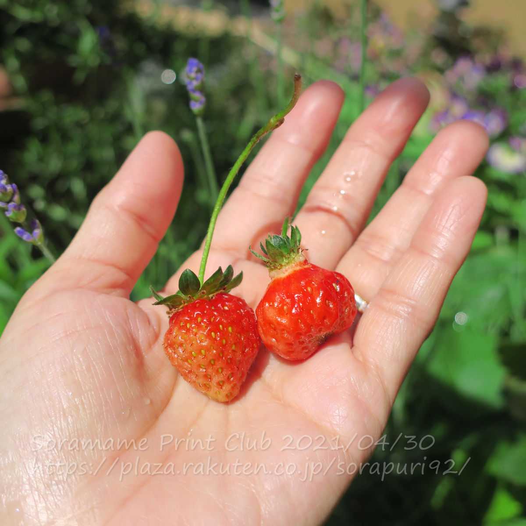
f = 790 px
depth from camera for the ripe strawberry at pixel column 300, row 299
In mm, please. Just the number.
218
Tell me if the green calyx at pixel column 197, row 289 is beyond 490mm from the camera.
no
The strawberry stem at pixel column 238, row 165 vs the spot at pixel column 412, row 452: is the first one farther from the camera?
no
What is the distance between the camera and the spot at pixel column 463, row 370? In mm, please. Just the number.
298
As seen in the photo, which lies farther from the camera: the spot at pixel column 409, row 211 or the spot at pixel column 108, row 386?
spot at pixel column 409, row 211
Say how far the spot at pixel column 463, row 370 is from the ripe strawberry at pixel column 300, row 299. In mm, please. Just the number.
108
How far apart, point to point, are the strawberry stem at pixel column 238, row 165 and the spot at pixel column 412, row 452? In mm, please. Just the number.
129
